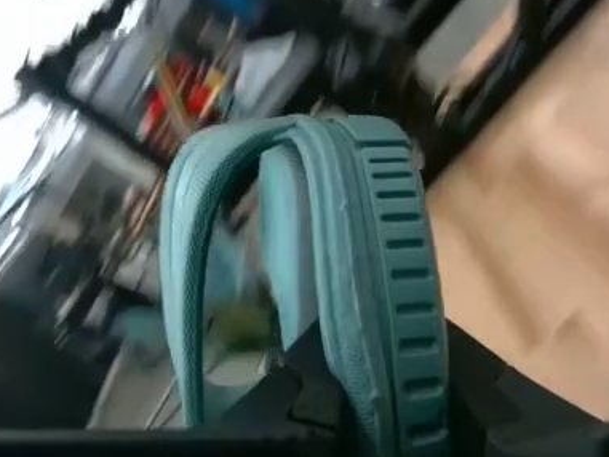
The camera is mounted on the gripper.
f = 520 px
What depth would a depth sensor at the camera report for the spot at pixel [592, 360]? About 311 mm from the camera.
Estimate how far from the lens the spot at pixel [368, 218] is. 83 mm from the camera.
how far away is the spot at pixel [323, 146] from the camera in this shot The depth is 92 mm.
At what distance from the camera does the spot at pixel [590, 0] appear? Its depth is about 511 mm.
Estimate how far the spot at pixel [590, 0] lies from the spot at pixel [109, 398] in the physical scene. 4520 mm
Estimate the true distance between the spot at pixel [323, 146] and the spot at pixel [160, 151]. That's roughly 930 mm.
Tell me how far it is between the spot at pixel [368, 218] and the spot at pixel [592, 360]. Close to 296 mm.
